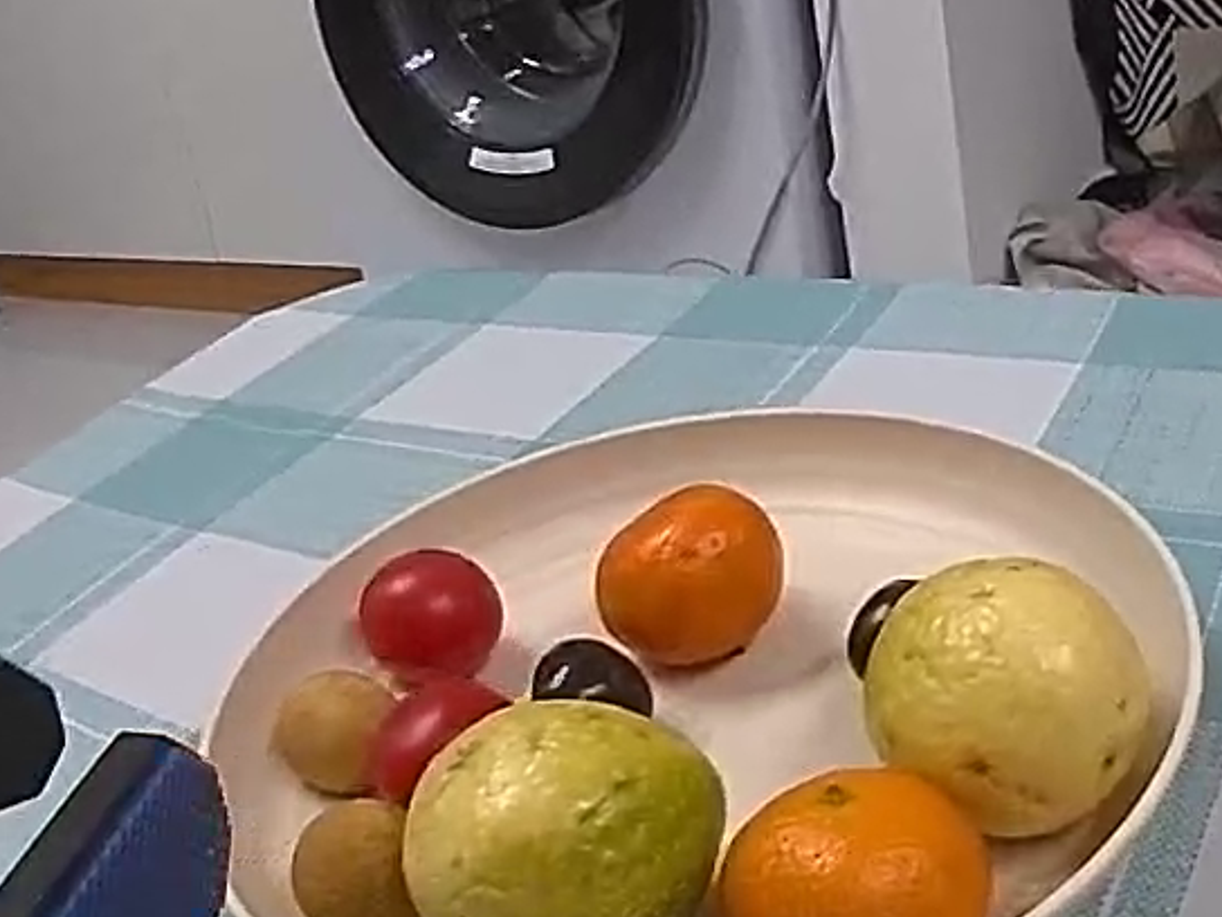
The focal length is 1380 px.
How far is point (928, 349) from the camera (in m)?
0.44
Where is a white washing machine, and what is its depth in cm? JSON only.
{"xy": [549, 43], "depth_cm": 151.0}
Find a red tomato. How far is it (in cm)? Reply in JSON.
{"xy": [423, 612], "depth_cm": 28.2}
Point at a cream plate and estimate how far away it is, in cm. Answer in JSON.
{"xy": [872, 502], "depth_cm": 33.4}
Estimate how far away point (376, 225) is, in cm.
157.8
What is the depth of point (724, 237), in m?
1.34
